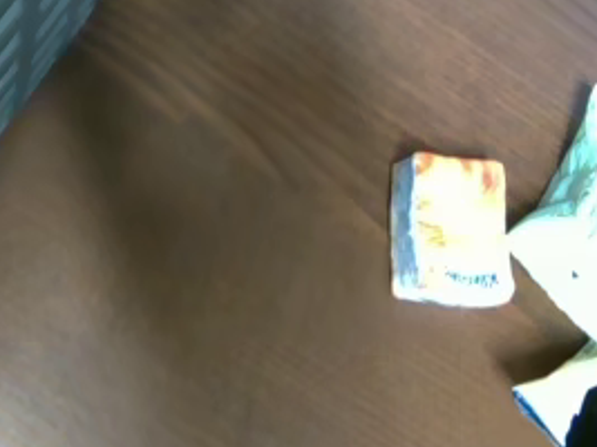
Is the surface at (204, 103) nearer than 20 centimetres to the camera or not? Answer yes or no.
No.

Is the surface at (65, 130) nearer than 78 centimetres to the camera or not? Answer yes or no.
Yes.

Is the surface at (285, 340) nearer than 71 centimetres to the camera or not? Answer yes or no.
Yes.

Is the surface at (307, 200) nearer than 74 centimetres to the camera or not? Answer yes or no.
Yes.

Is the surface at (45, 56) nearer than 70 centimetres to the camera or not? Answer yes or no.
Yes.

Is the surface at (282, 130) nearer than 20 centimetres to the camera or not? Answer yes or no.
No.

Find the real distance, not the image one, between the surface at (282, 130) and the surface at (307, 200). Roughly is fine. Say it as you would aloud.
Four centimetres.

